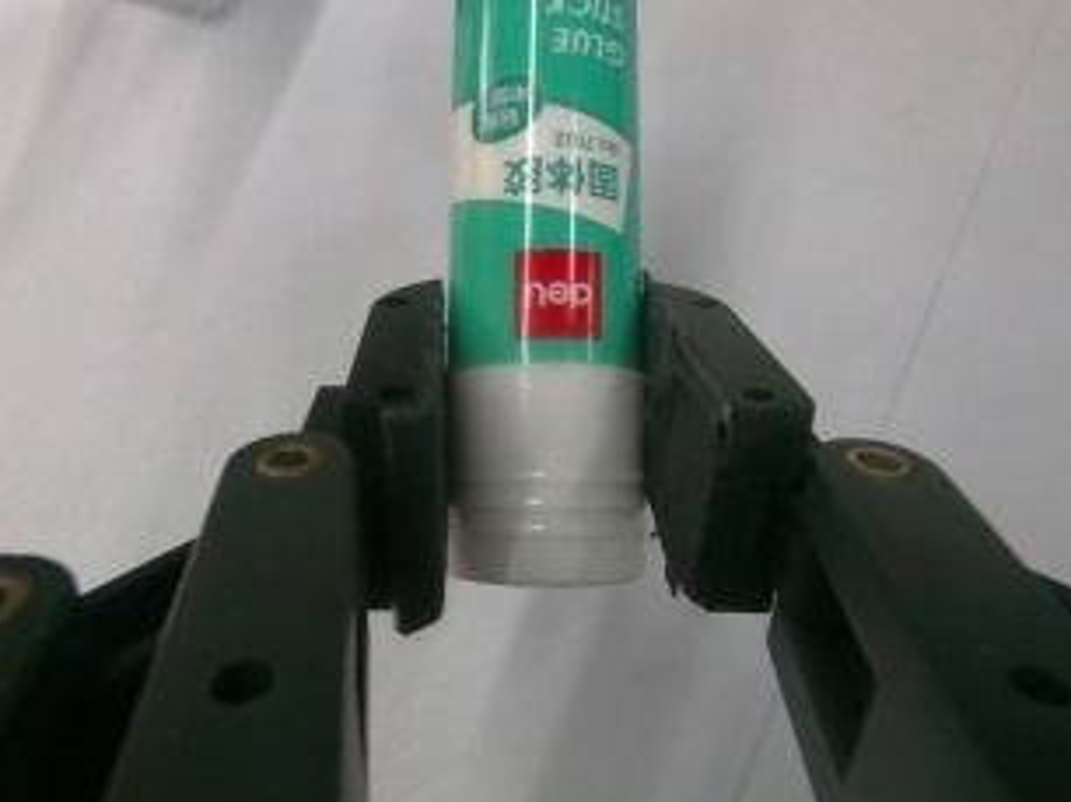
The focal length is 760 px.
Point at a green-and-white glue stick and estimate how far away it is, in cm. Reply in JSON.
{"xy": [544, 264], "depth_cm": 8.5}
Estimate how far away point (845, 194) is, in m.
0.161
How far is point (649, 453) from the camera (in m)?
0.085
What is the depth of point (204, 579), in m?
0.056
